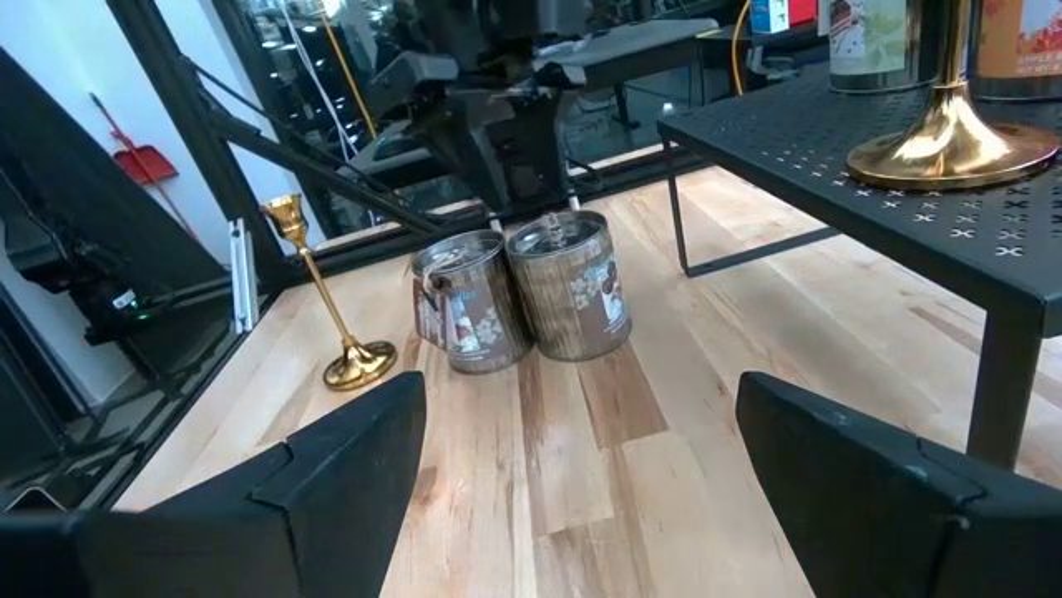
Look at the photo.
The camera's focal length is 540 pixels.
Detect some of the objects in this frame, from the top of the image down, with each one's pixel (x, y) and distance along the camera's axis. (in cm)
- metal tin can: [875, 45], 31.4 cm
- gold candlestick: [949, 147], 19.7 cm
- red dustpan: [145, 165], 328.6 cm
- metal tin can: [565, 266], 36.5 cm
- metal tin can: [487, 324], 40.3 cm
- gold candlestick: [359, 366], 46.6 cm

